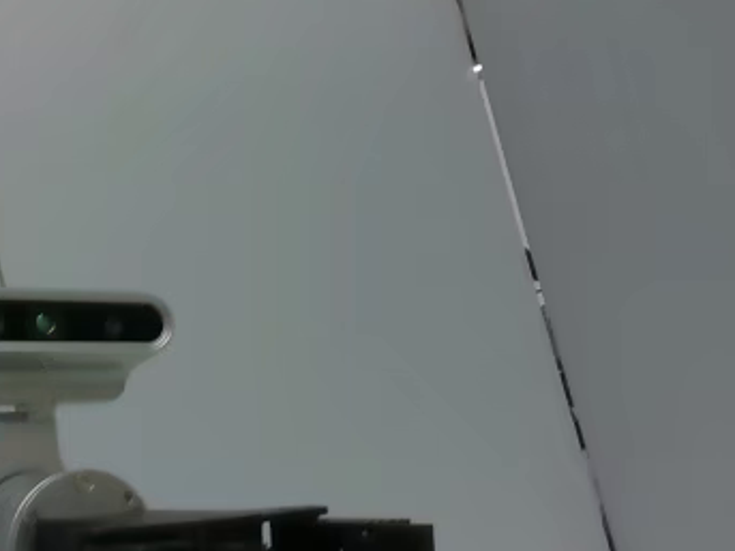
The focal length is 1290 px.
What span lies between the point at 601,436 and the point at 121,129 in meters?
0.424

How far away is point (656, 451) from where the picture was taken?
93.7 cm

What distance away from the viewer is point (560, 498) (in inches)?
39.95

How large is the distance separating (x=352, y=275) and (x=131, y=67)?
224 mm

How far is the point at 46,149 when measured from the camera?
2.959 ft

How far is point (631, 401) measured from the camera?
3.116 feet

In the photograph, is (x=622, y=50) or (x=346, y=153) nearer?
(x=622, y=50)

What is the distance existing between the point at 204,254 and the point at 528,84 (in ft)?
0.886

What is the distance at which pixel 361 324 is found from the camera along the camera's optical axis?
3.196 ft

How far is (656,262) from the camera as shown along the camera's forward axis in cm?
88.8

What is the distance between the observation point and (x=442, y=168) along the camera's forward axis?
101.2 cm

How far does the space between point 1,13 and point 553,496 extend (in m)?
0.546

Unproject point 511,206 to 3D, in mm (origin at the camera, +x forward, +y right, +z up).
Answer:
(1026, 111, 53)

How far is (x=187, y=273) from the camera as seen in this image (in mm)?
930

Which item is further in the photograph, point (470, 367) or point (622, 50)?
point (470, 367)

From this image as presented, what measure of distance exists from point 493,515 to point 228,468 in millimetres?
211

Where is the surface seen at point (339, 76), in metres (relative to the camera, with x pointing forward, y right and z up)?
(0.990, -0.021, 0.152)

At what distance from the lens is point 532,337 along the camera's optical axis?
1021 mm

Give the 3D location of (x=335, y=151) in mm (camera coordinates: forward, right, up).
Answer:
(982, -24, 94)

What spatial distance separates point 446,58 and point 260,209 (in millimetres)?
196

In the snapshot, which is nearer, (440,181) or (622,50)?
(622,50)
